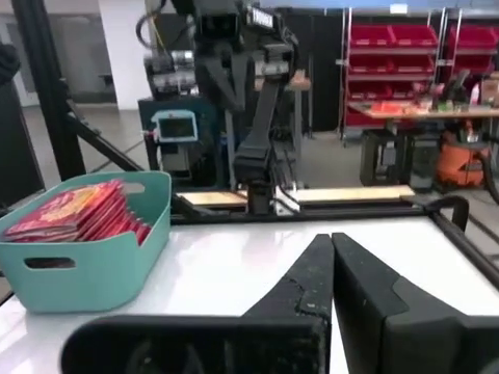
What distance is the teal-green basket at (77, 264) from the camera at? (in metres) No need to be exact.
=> 0.41 metres
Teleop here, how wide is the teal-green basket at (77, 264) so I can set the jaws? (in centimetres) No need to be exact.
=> 26 centimetres
